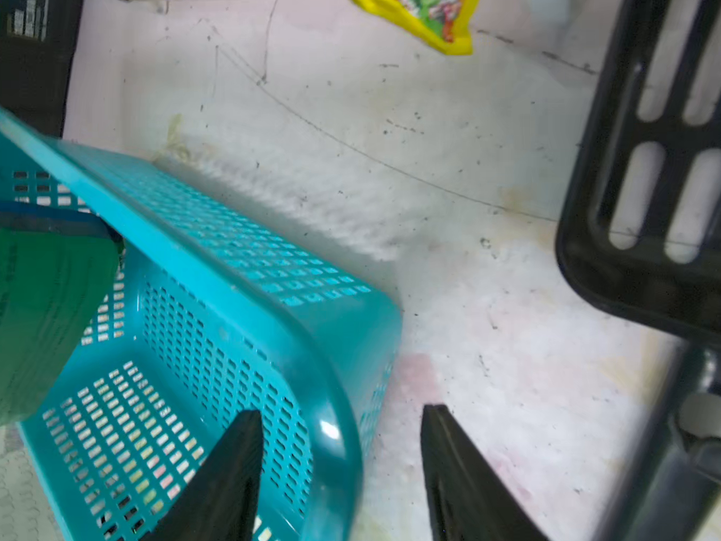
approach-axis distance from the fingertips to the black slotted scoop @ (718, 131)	4.9cm
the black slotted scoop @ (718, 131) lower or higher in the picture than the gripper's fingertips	higher
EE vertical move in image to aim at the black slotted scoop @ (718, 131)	up
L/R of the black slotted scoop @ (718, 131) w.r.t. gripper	right
